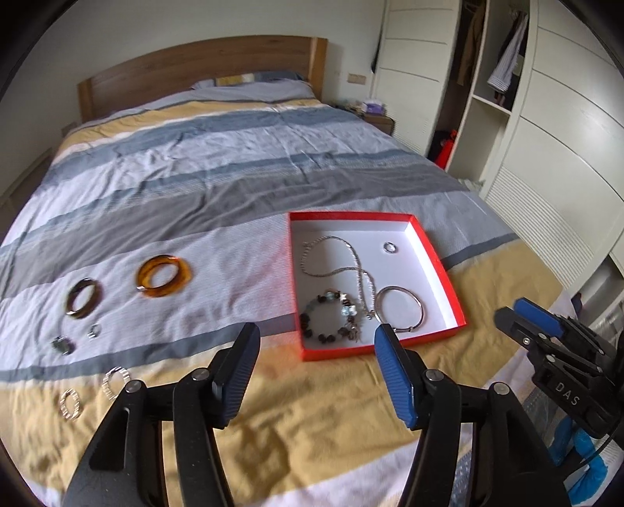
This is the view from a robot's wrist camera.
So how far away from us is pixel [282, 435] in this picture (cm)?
roughly 18.7 cm
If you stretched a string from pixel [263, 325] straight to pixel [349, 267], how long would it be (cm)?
roughly 14.2 cm
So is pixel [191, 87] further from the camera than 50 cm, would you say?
yes
